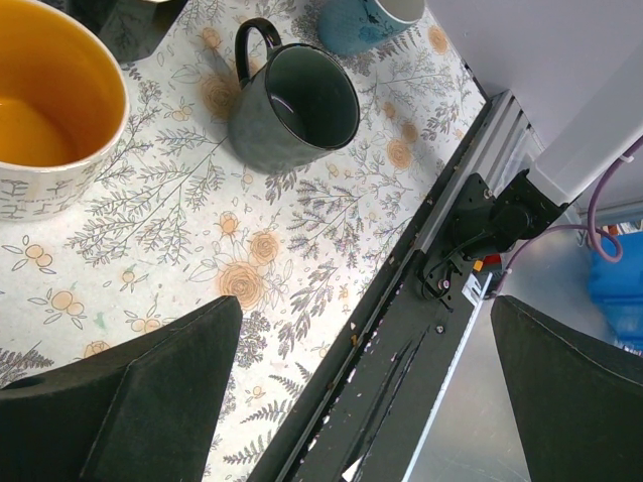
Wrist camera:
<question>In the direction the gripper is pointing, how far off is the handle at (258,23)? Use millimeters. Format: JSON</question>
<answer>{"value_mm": 271}</answer>
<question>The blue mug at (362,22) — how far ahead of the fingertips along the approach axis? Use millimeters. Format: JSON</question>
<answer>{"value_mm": 357}</answer>
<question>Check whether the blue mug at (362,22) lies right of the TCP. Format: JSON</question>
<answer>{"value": false}</answer>
